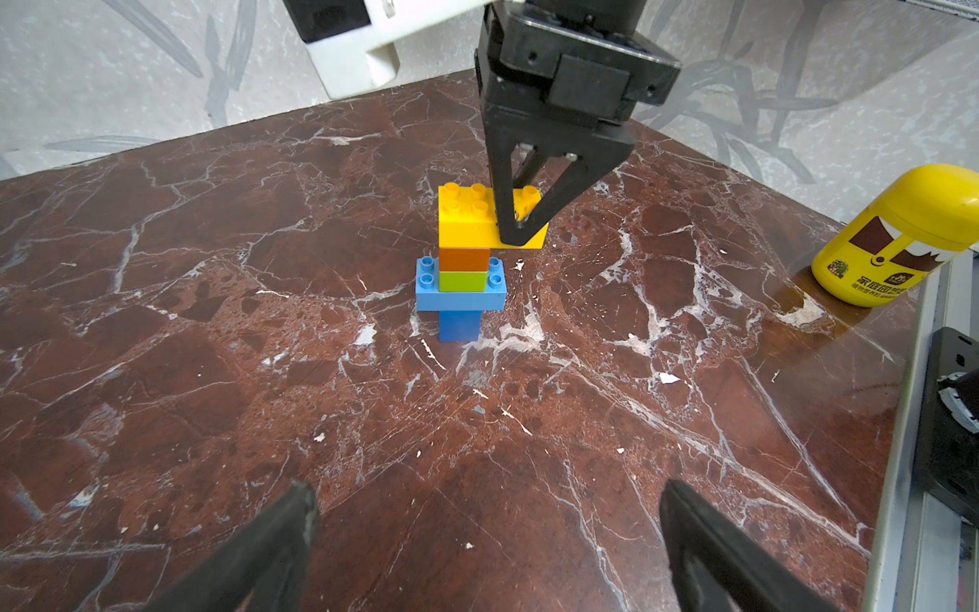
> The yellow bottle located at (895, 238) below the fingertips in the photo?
no
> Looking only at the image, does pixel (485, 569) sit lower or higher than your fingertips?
lower
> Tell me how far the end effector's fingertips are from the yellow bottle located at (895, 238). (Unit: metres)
0.440 meters
